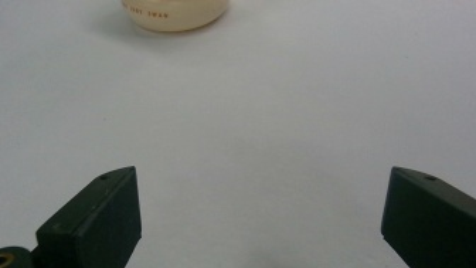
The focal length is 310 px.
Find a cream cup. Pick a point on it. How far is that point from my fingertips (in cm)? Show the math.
Where the fingertips would meet: pixel (256, 187), depth ≈ 11.2 cm
Cream cup: pixel (174, 16), depth ≈ 25.7 cm
Forward = object depth - fingertip depth = 25.7 - 11.2 = 14.5 cm
Right of the fingertips ≈ -5.6 cm
Down from the fingertips ≈ -13.5 cm
Distance = sqrt(forward^2 + right^2 + down^2) = sqrt(14.5^2 + (-5.6)^2 + (-13.5)^2) = 20.6 cm
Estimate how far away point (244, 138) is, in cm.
19.6
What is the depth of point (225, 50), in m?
0.256
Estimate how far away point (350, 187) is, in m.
0.170
